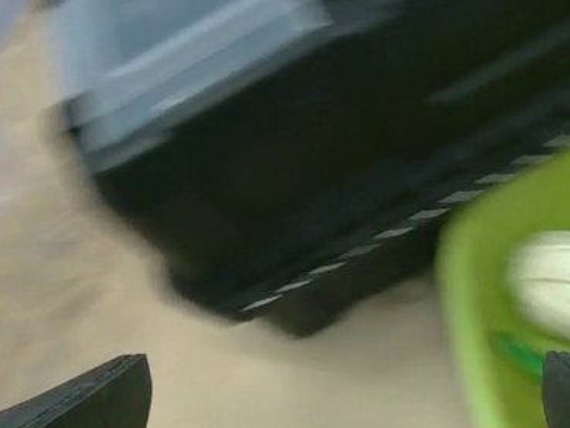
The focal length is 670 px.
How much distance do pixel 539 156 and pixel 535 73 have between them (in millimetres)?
41

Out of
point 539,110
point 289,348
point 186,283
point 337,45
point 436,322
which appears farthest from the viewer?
point 289,348

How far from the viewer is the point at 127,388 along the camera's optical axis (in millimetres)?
134

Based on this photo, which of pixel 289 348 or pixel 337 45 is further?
pixel 289 348

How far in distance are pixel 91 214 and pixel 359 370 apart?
0.279m

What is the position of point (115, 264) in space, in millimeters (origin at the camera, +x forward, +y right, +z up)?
(536, -130, -39)

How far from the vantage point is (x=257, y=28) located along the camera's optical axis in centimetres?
27.6

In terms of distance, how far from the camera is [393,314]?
415 mm

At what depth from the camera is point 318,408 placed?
40.9 centimetres

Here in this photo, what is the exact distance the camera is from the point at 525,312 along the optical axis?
346mm

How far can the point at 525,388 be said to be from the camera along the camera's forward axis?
1.050 ft

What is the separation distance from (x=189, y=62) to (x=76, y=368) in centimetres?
30.3

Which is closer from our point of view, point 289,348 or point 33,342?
point 289,348

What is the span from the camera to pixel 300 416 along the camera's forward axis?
412 mm

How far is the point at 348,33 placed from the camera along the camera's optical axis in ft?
0.834

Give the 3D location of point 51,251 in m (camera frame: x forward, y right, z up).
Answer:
(0.574, -0.190, -0.030)

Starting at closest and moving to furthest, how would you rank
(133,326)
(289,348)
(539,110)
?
(539,110), (289,348), (133,326)

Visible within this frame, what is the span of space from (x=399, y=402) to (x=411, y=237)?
102 mm

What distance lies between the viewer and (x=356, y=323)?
424 mm

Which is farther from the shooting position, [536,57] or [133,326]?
[133,326]

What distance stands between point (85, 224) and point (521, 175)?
373mm

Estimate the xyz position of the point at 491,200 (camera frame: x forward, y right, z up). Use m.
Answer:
(0.331, 0.105, 0.007)

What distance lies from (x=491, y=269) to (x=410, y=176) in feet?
0.247
